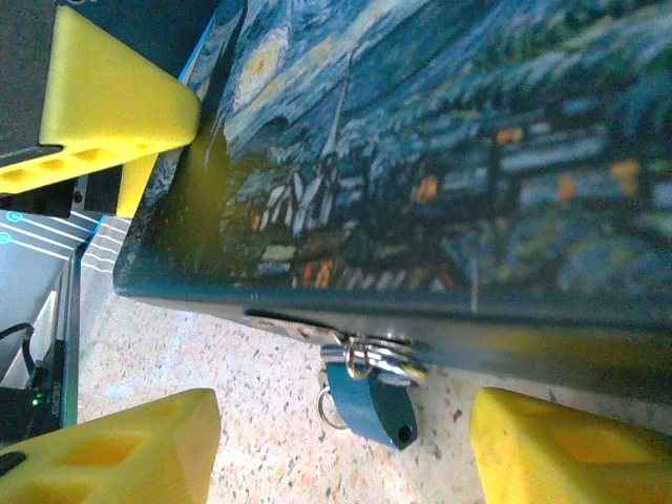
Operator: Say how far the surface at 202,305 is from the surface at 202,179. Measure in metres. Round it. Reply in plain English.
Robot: 0.04 metres or so.
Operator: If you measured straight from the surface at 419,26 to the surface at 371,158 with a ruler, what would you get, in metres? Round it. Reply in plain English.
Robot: It's about 0.02 metres.
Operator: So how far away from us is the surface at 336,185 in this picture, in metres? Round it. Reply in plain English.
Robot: About 0.06 metres from the camera.
